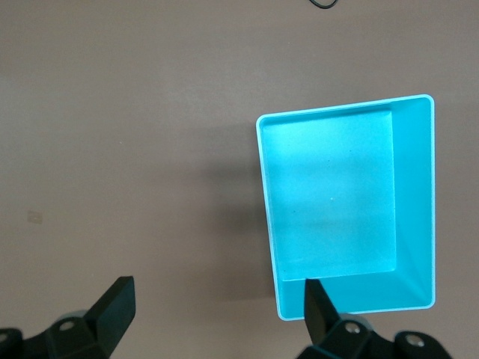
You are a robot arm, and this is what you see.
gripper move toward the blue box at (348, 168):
7.9 inches to the right, 1.6 inches up, 13.5 inches forward
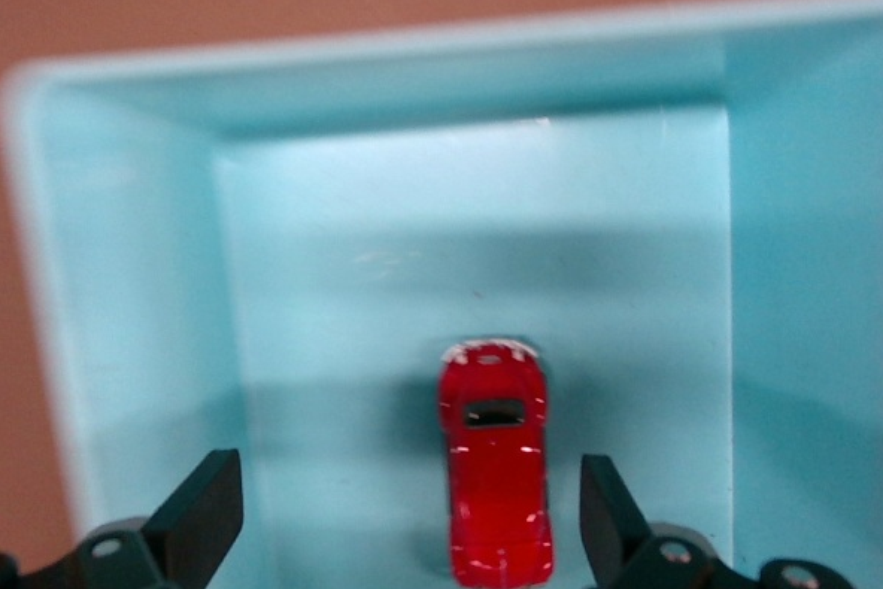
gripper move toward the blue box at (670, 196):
4.0 inches to the right, 3.0 inches up, 3.4 inches forward
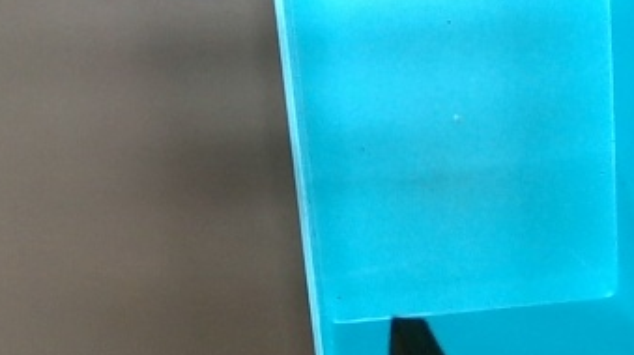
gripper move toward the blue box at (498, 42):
7.9 inches to the right, 1.6 inches up, 13.5 inches forward
